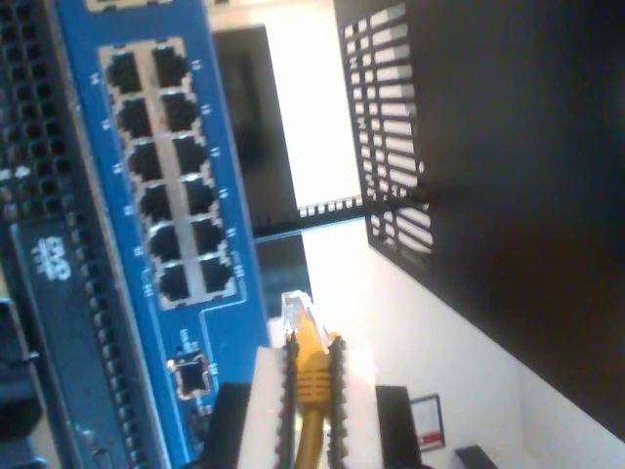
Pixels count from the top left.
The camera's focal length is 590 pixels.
Q: How far are the small square socket at (x=190, y=373) and the blue network switch at (x=147, y=195) from each other? Tell me briefly.
A: The distance is about 6.5 centimeters.
Q: Okay, pixel (x=19, y=96) versus pixel (x=555, y=224): which one's closer to the camera? Tell me briefly.
A: Pixel (x=19, y=96), it seems.
Q: Distance, pixel (x=520, y=230) to pixel (x=19, y=96)? Tell me briefly.
A: It comes to 26.2 centimeters.
